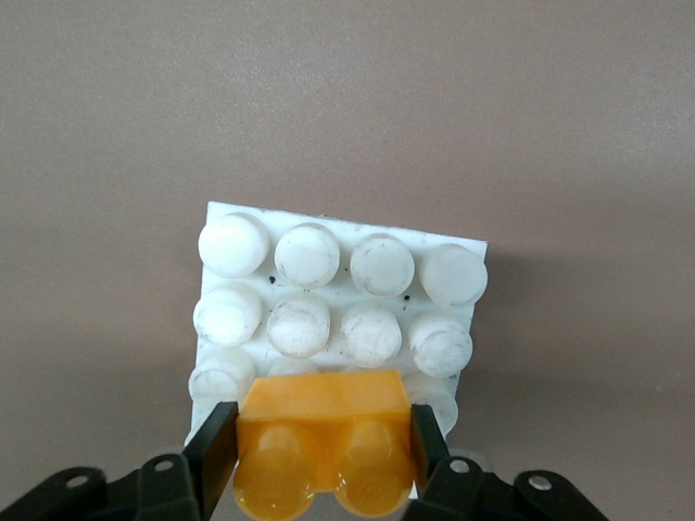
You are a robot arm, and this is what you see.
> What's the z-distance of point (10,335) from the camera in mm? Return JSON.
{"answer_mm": 206}
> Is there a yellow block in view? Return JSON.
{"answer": true}
